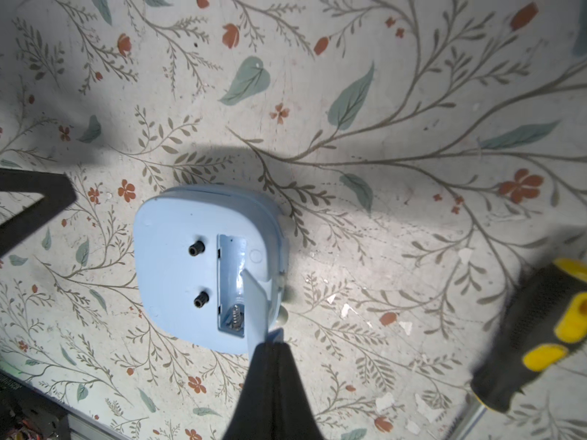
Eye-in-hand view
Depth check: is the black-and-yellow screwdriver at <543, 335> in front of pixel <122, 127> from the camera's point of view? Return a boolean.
True
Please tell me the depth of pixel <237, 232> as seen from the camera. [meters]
0.13 m
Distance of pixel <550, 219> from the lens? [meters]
0.13 m
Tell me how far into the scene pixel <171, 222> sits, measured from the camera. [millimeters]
135 mm
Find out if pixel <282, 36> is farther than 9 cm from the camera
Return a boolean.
True
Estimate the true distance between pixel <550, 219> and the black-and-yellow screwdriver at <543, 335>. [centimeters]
5 cm
